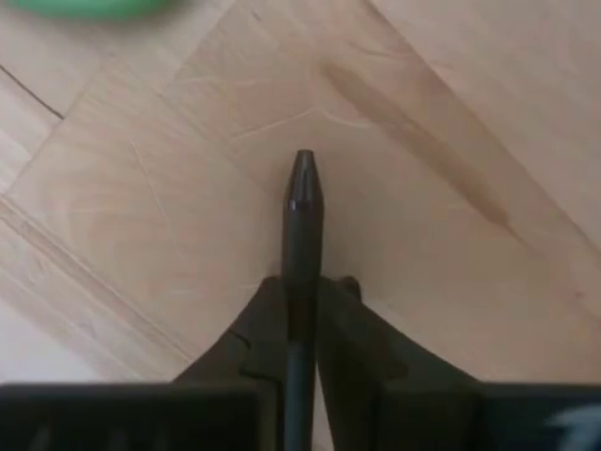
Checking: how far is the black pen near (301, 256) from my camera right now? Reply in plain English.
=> 87 mm from the camera.
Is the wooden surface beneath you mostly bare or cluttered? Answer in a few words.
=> Mostly bare
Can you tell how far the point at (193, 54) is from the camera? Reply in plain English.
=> About 78 mm from the camera.
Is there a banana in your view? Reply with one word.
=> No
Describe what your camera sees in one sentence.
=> A dark, pen-like object with a tapered tip is between black gripper fingers above a light wooden surface, with part of something green at the top left.
